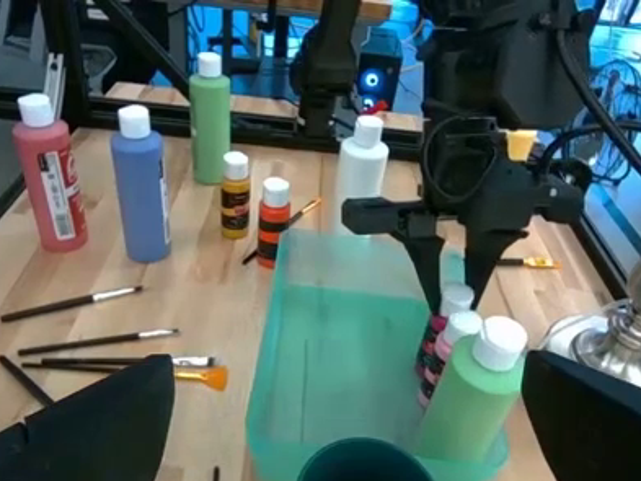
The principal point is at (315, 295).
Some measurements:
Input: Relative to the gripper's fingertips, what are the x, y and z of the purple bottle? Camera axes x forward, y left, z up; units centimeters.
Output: 38.3, 17.5, 15.8
